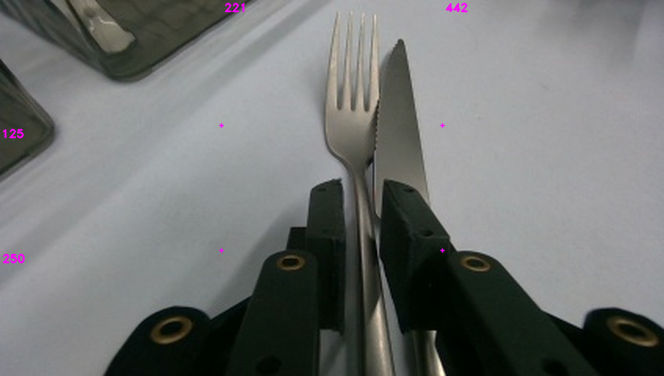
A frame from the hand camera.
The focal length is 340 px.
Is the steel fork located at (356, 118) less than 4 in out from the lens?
No
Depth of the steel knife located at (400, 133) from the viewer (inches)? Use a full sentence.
From the viewpoint of this photo, the steel knife located at (400, 133) is 5.4 in away.
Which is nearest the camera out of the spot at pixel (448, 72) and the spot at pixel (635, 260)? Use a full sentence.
Between the spot at pixel (448, 72) and the spot at pixel (635, 260), the one more in the foreground is the spot at pixel (635, 260).
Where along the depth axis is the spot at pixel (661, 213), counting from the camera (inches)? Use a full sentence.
The spot at pixel (661, 213) has a depth from the camera of 5.6 in.
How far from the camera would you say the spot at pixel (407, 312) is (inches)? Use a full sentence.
Along the camera's viewing axis, the spot at pixel (407, 312) is 2.9 in out.
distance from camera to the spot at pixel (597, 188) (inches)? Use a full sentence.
The spot at pixel (597, 188) lies at roughly 5.7 in from the camera.
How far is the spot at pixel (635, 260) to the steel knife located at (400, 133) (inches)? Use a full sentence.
As the crow flies, the spot at pixel (635, 260) to the steel knife located at (400, 133) is 4.0 in.
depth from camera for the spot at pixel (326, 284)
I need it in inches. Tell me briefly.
The spot at pixel (326, 284) sits 2.9 in from the camera.
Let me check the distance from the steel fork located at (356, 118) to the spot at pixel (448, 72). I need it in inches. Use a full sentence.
Measured point to point, the steel fork located at (356, 118) and the spot at pixel (448, 72) are 2.6 in apart.
